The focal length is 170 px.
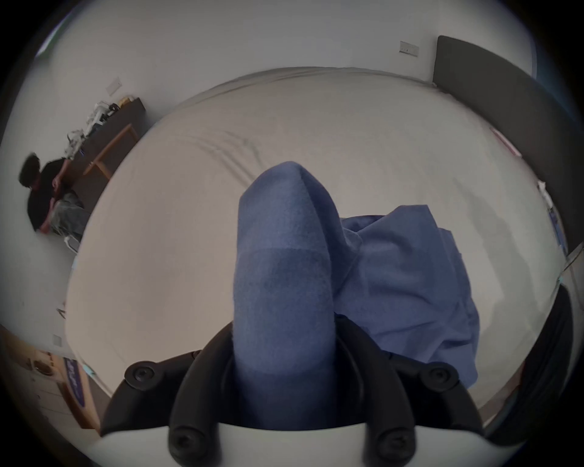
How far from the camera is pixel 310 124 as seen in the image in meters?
0.316

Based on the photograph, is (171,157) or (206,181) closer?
(206,181)

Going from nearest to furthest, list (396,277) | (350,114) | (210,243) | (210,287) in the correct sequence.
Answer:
1. (396,277)
2. (210,287)
3. (210,243)
4. (350,114)

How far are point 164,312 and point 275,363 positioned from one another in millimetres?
194

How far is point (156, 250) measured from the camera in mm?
211

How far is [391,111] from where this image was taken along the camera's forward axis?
13.30 inches

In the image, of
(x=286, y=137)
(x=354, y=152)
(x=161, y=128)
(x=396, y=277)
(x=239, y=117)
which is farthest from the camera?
(x=161, y=128)

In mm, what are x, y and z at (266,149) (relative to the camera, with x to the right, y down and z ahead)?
(-46, -152, 284)

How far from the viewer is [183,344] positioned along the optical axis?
0.143 meters

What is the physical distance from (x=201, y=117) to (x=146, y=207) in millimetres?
425

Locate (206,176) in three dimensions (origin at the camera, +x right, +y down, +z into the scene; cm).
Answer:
(-15.2, -10.4, 27.3)

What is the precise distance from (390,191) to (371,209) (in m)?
0.047

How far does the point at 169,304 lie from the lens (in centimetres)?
16.8

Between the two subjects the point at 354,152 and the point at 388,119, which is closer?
the point at 354,152

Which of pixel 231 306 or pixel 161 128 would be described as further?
pixel 161 128

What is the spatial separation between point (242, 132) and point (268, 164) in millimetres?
159

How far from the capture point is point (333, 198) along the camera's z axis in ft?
0.689

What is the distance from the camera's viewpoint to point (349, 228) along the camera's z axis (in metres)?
0.183

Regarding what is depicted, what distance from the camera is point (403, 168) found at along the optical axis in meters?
0.225

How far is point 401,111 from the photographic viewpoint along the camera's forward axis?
1.112ft

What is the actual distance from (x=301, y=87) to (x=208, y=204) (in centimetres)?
58.2

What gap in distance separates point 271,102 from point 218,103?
0.994ft

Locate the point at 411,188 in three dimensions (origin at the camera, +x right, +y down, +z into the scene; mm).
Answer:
(170, -65, 204)
